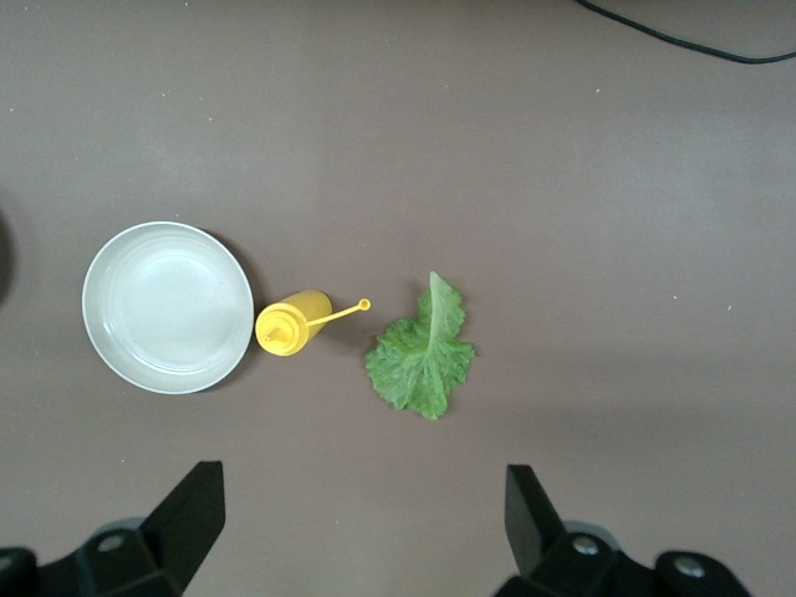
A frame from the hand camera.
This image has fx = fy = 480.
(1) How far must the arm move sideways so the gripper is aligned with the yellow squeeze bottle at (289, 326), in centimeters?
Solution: left 8.3cm
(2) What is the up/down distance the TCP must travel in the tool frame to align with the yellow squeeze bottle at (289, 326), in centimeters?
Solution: up 0.8cm
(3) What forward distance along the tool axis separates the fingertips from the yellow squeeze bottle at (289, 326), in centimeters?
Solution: ~25.3cm
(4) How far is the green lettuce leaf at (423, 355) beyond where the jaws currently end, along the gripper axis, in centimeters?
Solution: ~37.4cm
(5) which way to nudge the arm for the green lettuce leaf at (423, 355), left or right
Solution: right
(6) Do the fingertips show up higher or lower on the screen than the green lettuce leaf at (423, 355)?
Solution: lower
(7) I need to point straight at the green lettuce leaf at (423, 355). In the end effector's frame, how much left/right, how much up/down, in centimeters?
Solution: right 4.0cm and down 4.5cm
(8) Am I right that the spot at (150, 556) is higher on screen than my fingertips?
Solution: no
